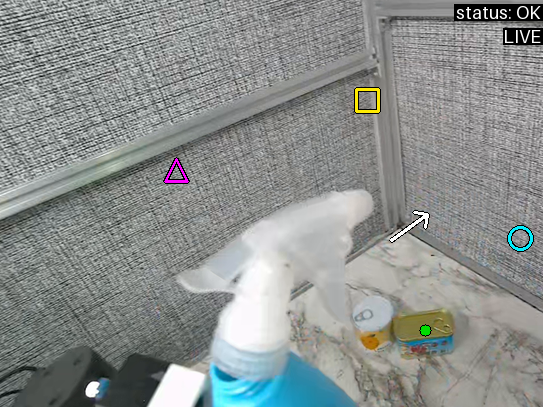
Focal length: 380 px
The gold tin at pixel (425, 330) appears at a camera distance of 60 centimetres.
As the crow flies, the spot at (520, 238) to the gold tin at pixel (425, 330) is 25 centimetres.
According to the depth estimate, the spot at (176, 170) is 70 centimetres from the camera.
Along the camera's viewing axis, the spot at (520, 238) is 63 centimetres out.
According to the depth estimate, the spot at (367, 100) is 83 centimetres from the camera.
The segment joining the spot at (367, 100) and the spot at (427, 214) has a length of 28 centimetres.
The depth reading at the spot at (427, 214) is 85 centimetres.
